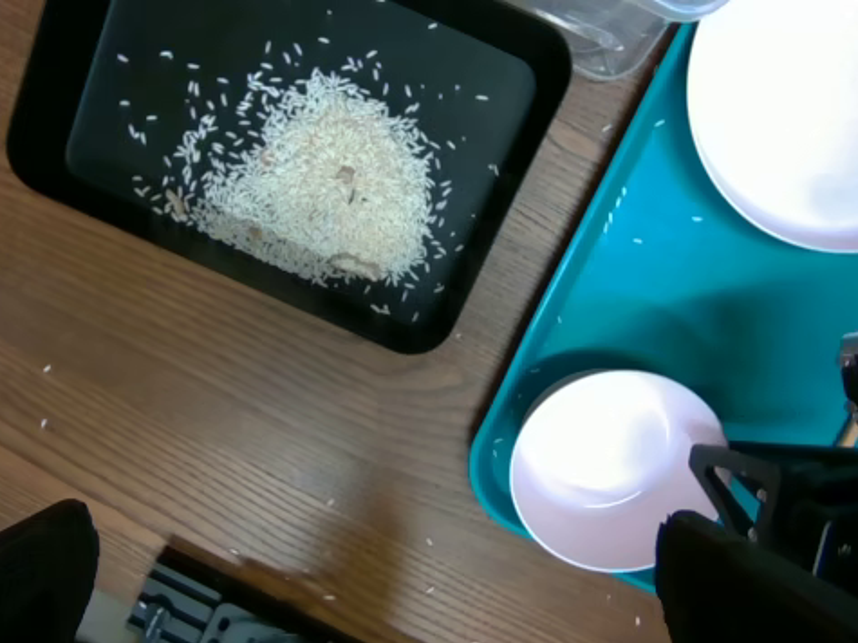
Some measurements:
In this image, the teal tray at [685, 298] sits on the gripper's right.
Using the gripper's own axes, the move from the fingertips to the black tray at [492, 51] is 0.063 metres to the right, 0.067 metres up and 0.290 metres forward.
Relative to the camera, the teal tray at [685, 298] sits at a depth of 0.346 metres.
